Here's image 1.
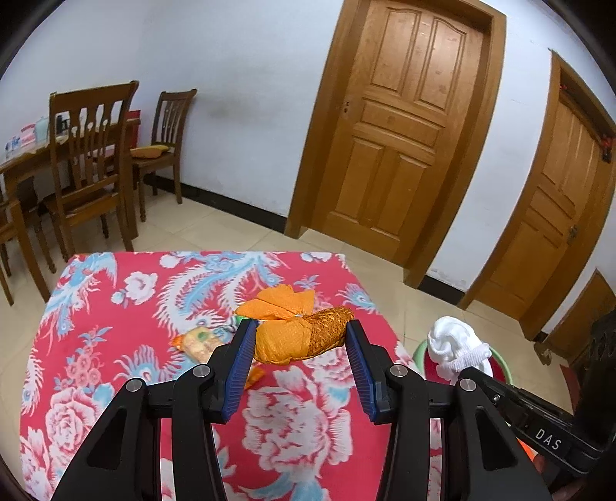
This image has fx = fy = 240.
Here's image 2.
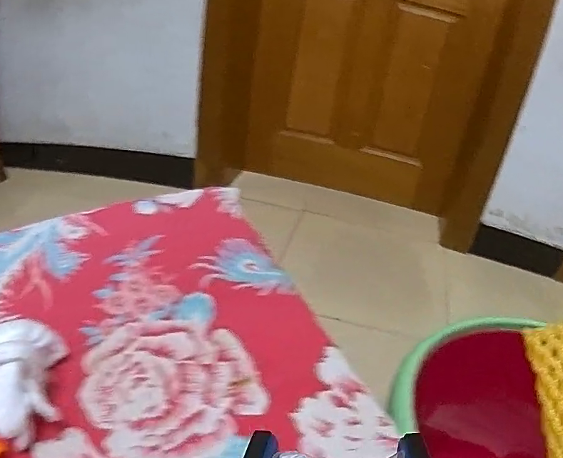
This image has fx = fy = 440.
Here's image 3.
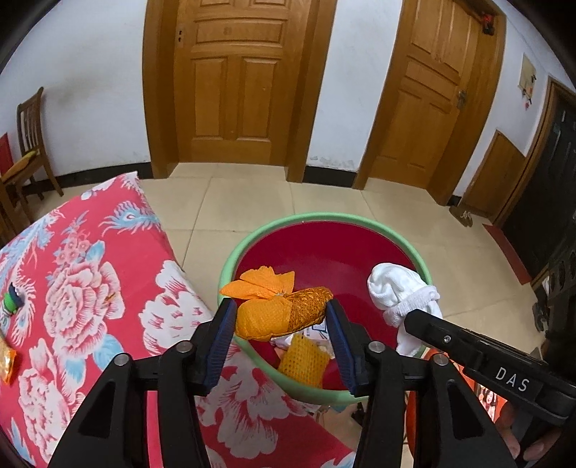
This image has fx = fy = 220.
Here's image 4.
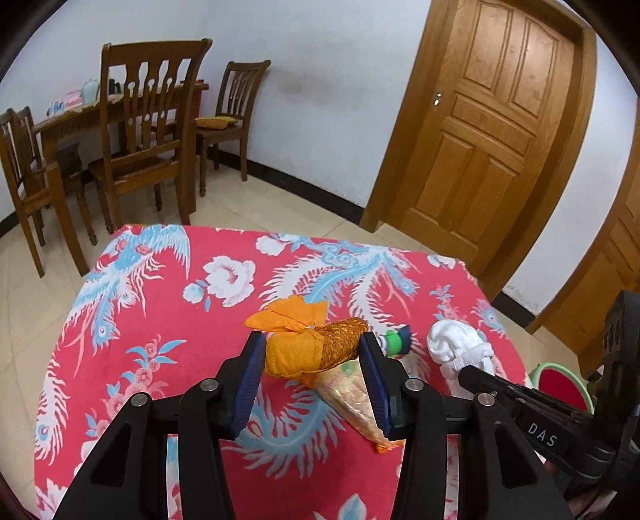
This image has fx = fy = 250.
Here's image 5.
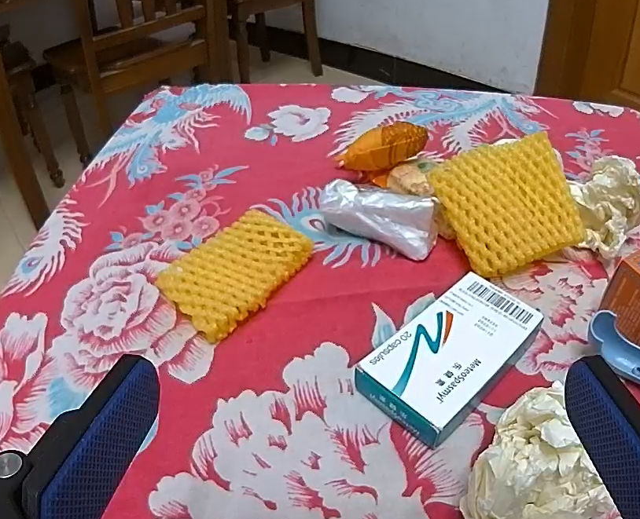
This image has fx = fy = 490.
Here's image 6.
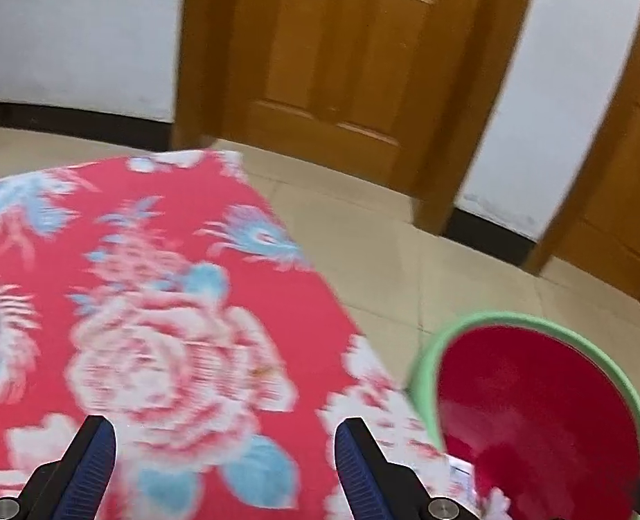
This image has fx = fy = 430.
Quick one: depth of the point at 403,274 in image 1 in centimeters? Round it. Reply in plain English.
The depth is 158 centimetres.
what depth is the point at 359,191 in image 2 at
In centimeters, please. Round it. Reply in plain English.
It's 166 centimetres away.
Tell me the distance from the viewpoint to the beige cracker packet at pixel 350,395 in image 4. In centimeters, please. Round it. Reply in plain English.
Looks like 17 centimetres.
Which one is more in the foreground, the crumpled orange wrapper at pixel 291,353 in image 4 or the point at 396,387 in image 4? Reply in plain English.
Going with the point at 396,387 in image 4.
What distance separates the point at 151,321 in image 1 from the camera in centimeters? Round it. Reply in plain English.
27 centimetres or so.
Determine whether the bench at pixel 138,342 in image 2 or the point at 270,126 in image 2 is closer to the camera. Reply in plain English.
The bench at pixel 138,342 in image 2.
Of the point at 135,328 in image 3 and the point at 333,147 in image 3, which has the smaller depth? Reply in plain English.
The point at 135,328 in image 3 is in front.
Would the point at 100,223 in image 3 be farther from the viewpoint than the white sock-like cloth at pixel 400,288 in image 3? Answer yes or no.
Yes.
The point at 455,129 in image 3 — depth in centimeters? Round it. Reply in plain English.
It's roughly 122 centimetres from the lens.
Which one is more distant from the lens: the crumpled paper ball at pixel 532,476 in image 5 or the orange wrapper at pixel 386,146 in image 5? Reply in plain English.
the orange wrapper
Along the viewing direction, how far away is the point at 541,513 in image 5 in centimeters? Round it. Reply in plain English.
It's roughly 14 centimetres from the lens.
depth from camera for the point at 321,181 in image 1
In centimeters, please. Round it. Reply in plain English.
That's 159 centimetres.
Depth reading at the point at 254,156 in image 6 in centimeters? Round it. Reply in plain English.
About 157 centimetres from the camera.
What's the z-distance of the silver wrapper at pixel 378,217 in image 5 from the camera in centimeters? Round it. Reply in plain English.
29 centimetres.
